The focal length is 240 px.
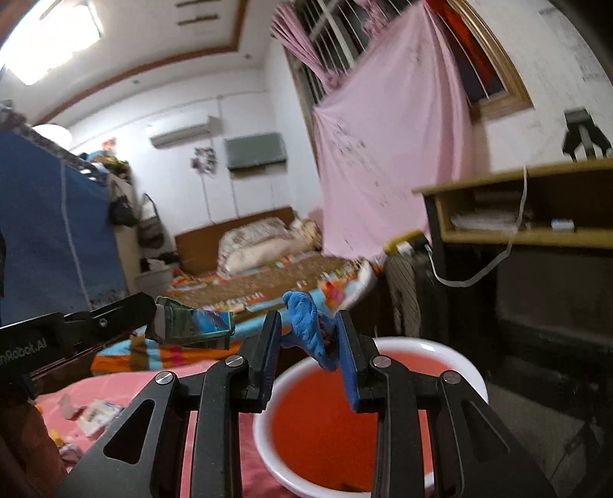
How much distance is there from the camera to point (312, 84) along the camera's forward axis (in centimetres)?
166.6

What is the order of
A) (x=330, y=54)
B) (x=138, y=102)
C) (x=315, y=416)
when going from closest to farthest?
(x=315, y=416), (x=330, y=54), (x=138, y=102)

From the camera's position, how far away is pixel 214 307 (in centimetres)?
109.2

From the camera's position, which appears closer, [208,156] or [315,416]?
[315,416]

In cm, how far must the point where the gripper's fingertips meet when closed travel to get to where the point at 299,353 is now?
65.8

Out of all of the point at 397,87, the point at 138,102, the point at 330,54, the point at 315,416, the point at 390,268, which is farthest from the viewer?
the point at 138,102

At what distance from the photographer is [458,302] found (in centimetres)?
59.7

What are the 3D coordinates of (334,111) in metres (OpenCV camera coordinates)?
(0.224, -1.045, 1.468)

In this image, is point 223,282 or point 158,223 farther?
point 158,223

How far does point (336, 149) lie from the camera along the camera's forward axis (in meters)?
1.59

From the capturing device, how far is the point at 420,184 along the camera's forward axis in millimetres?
959

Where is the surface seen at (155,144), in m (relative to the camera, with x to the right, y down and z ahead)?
(-1.817, -1.368, 2.239)

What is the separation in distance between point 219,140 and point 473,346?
304.2 centimetres

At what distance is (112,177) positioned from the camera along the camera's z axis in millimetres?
1590

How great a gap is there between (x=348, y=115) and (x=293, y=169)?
1296 mm

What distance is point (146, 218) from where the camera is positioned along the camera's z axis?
7.299 feet

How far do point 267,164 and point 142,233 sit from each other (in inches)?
66.68

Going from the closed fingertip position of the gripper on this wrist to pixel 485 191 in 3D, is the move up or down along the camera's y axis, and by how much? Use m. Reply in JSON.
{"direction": "up", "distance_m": 0.217}

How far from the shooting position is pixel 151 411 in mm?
50

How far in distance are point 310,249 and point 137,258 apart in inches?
72.44

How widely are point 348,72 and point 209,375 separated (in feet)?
5.39

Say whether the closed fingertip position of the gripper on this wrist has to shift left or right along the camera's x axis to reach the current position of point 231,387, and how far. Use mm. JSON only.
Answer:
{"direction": "left", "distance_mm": 25}

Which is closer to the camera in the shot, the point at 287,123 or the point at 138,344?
the point at 138,344

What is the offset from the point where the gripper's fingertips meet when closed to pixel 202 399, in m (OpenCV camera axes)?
(-0.032, 0.007, -0.072)

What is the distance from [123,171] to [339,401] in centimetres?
307.6

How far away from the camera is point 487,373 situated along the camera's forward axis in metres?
0.64

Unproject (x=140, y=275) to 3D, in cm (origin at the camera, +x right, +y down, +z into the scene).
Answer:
(-159.7, 19.2, 190.7)
